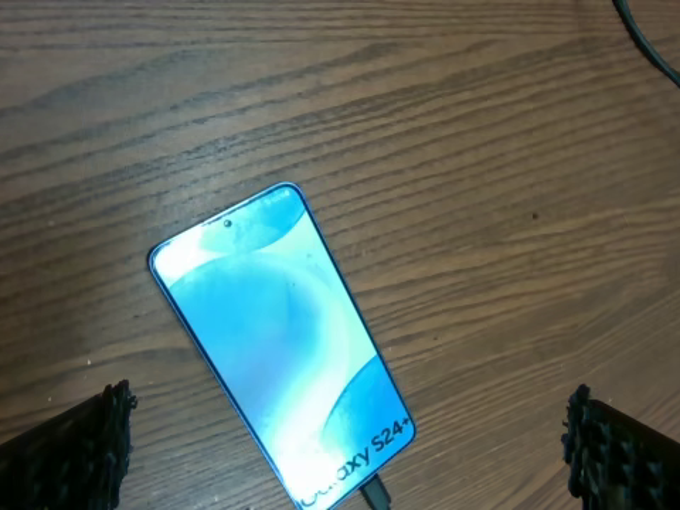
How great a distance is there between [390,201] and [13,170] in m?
0.169

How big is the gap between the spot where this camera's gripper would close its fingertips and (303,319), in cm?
13.0

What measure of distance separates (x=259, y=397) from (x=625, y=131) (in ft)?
1.025

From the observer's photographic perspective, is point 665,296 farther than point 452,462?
Yes

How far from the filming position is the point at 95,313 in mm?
195

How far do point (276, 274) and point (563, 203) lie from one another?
0.205m

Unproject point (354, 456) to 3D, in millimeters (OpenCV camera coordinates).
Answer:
(8, 105, 239)

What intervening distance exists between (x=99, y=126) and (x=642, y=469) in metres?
0.210

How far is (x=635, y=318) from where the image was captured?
34.4 cm

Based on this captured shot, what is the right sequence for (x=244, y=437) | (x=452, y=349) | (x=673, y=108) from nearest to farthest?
(x=244, y=437), (x=452, y=349), (x=673, y=108)

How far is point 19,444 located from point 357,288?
0.184 metres

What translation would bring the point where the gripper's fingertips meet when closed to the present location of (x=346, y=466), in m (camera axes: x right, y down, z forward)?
(0.002, 0.076, 0.143)

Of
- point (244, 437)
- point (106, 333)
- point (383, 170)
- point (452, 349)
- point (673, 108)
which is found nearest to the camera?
point (106, 333)

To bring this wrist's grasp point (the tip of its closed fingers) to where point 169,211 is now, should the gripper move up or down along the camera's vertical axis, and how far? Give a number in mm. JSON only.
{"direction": "up", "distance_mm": 53}

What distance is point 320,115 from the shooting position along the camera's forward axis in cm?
23.1

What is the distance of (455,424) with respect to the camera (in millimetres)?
276

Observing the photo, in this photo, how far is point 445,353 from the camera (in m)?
0.271

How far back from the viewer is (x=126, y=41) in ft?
0.639

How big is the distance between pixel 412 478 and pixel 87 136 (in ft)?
0.796

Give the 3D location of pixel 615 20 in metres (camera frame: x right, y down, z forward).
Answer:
(0.196, -0.166, 0.318)

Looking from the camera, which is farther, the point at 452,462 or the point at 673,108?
the point at 673,108

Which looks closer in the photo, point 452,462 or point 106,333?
point 106,333

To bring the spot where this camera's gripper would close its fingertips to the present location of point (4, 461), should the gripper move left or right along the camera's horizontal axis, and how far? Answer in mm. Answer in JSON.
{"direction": "left", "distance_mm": 49}

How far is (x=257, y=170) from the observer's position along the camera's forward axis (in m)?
0.220

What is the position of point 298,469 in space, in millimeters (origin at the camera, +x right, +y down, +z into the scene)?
(-21, 106, 228)

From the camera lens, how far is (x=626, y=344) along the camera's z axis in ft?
1.120

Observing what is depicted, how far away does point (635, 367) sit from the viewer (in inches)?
13.66
